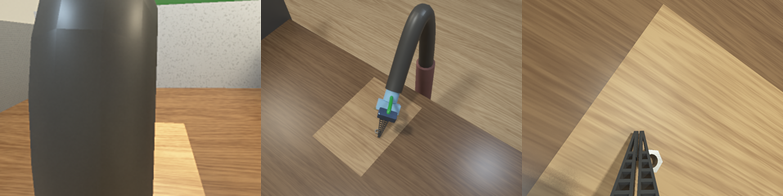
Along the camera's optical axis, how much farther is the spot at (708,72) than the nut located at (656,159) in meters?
0.057 metres
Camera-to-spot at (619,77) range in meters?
0.174 metres
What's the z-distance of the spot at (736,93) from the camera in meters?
0.219 metres
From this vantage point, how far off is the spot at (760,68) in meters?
0.248 metres
